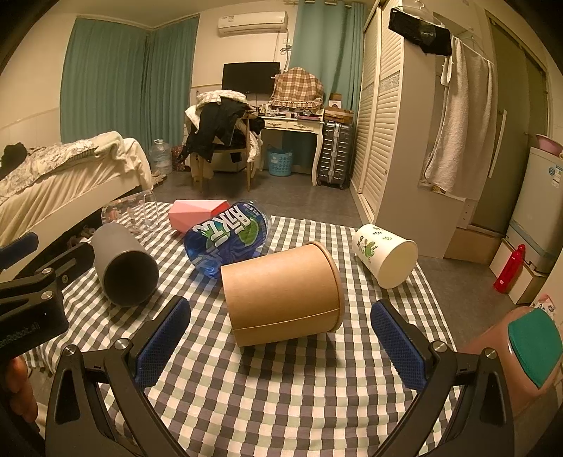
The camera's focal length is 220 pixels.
If the white paper cup located at (385, 255) were pushed sideways toward the image's nearest edge, would it go right or left?
Answer: Right
If the camera fired its flash, would the brown paper cup located at (284, 292) catch more of that light than the blue printed cup located at (227, 237)?
Answer: Yes
If the image centre were the origin and the x-axis pointed left, would the white paper cup located at (385, 255)'s x value be negative or positive?
Answer: Negative
When painting this scene from back to front, would the blue printed cup located at (227, 237) be painted before the brown paper cup located at (284, 292)?
Answer: Yes
